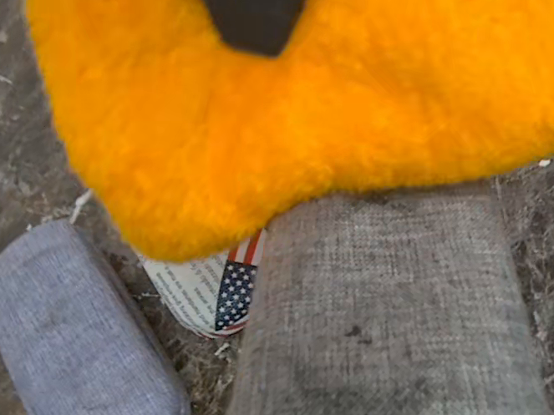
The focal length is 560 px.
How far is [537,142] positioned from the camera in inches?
4.13

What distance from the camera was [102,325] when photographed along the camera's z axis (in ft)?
0.979

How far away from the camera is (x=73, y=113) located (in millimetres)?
133

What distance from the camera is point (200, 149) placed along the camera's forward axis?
5.17 inches

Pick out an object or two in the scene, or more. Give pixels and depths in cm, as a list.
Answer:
- dark grey eyeglass case [377,397]: 9.3 cm
- orange cloth [377,94]: 11.5 cm

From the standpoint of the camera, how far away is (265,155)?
12.6cm

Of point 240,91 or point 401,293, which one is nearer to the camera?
point 401,293

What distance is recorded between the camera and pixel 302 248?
123 mm

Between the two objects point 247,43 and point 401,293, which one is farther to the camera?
point 247,43

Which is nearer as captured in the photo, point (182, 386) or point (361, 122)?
point (361, 122)

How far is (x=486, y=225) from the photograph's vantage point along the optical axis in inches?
4.75

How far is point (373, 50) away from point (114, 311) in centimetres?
22.8

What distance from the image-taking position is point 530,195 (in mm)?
264

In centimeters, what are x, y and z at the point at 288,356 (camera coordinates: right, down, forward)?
(0.3, 2.6, 10.3)

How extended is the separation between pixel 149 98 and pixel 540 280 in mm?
193

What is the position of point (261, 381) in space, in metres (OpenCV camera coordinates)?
(-0.002, 0.029, 0.102)

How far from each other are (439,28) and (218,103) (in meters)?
0.052

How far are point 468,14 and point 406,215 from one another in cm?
4.2
